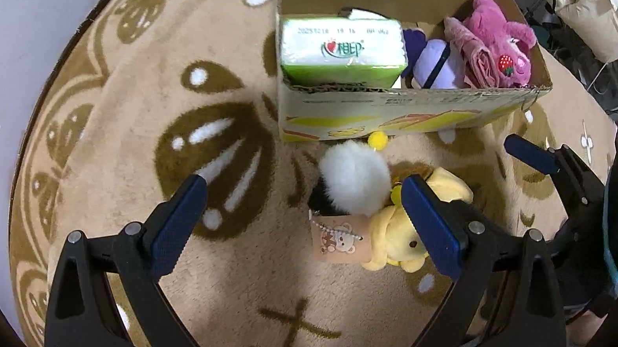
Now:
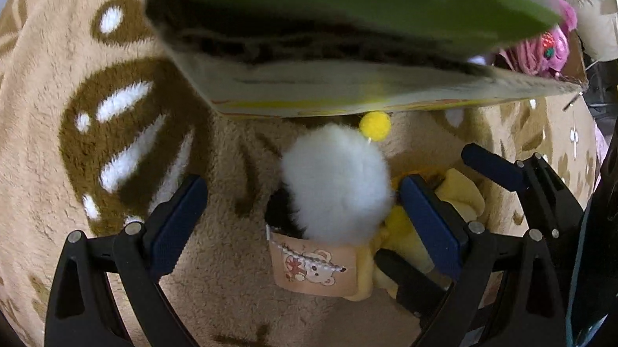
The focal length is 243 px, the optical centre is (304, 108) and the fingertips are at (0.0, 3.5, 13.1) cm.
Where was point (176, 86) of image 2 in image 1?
[249, 120]
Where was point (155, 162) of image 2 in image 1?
[233, 170]
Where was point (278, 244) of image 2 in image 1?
[317, 223]
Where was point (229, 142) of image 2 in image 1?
[284, 156]
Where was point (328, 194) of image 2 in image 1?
[347, 179]
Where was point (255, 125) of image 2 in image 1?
[302, 146]
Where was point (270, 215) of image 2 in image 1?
[311, 203]
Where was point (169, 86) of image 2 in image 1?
[245, 120]
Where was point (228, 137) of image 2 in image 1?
[284, 153]
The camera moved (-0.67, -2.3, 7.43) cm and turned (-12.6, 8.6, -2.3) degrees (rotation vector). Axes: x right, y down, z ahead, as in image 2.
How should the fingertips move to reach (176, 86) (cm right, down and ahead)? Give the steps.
Match in image 1: (249, 120)
Lens distortion: too large to triangulate
Estimated depth ~ 11.9 cm
Right of the camera ~ -7.0 cm
Down from the camera ~ -1.2 cm
From the fingertips = (right, down, depth) - fingertips = (-7.0, -1.2, 11.9) - (0.0, 3.5, 13.1) = (-7.0, -4.7, -1.2) cm
If I closed now, would that point be between the fingertips? no
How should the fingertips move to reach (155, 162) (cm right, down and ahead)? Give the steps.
Match in image 1: (233, 170)
Lens distortion: too large to triangulate
Estimated depth ~ 11.2 cm
Right of the camera ~ -8.1 cm
Down from the camera ~ 3.0 cm
From the fingertips = (right, down, depth) - fingertips = (-8.1, 3.0, 11.2) - (0.0, 3.5, 13.1) = (-8.1, -0.5, -1.9) cm
If I closed now, would that point be between the fingertips? no
